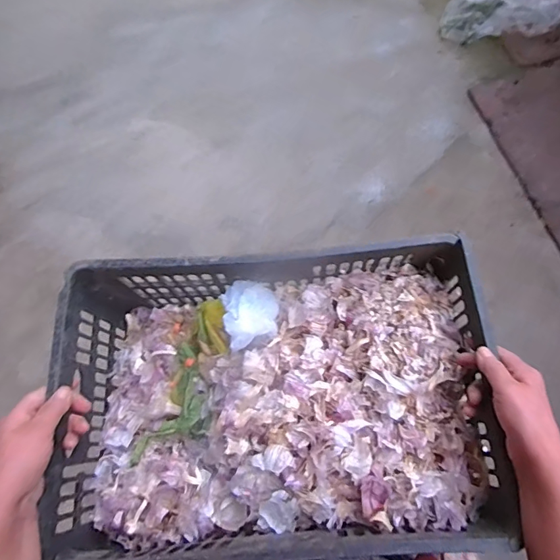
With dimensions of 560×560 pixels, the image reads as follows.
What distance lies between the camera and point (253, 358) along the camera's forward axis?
53.6 centimetres

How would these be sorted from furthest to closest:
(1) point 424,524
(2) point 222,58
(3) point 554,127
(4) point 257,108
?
(2) point 222,58 → (4) point 257,108 → (3) point 554,127 → (1) point 424,524

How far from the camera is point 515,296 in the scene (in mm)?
1519

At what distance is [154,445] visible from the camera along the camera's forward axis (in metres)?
0.560

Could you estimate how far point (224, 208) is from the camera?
1.990 metres

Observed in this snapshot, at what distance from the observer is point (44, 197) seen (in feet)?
7.245

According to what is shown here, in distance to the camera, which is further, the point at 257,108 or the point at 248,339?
the point at 257,108

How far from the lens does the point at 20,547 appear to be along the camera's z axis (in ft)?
1.351

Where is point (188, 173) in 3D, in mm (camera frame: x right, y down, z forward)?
(-441, -519, 2126)

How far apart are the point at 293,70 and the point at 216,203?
84.5cm

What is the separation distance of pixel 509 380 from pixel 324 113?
186.3cm

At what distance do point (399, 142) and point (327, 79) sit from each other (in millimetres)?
578

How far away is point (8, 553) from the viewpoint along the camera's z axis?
0.405 metres

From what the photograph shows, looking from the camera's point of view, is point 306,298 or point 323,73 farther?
point 323,73

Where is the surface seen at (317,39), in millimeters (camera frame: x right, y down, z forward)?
(201, -1273, 2254)

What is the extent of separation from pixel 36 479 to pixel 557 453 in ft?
1.574

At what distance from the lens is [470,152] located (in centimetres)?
167.9

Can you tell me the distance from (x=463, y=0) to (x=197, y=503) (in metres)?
2.464

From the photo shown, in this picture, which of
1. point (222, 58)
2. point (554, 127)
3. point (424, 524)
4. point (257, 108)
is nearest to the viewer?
point (424, 524)

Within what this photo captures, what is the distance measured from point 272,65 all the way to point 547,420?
7.543 ft

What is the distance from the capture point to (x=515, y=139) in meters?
1.790

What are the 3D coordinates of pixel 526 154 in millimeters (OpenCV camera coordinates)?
(1040, -531, 1749)

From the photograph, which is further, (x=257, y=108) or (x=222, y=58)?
(x=222, y=58)
